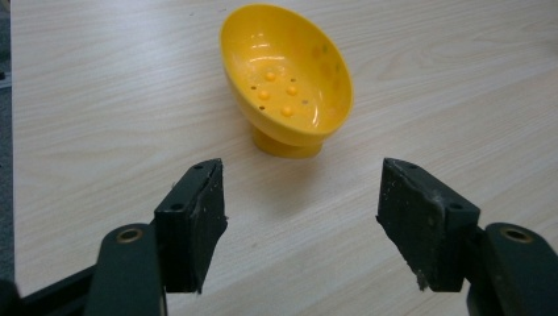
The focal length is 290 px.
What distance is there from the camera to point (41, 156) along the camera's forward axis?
0.594 feet

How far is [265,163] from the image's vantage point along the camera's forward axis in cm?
20.0

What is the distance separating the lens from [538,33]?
37.0 cm

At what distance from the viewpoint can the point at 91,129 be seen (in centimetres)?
19.7

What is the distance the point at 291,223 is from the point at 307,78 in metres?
0.11

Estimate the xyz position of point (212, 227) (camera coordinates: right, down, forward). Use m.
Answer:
(-0.020, 0.021, 0.088)

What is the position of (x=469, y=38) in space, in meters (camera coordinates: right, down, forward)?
(0.227, -0.143, 0.338)

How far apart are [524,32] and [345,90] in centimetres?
34.9

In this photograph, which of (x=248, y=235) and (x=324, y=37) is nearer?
(x=248, y=235)

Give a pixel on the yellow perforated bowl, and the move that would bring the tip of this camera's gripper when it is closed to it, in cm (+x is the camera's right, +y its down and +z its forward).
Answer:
(287,75), offset (-0.3, -7.0, 10.5)

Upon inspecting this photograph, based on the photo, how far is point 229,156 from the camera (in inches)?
7.87

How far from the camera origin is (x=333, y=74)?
0.20m

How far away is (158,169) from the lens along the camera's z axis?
0.19 m

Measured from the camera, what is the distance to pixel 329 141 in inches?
8.62

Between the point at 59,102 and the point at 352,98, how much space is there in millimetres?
207

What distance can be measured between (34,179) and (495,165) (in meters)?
0.33

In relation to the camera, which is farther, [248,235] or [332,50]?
[332,50]

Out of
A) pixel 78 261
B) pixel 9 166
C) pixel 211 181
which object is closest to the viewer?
pixel 211 181
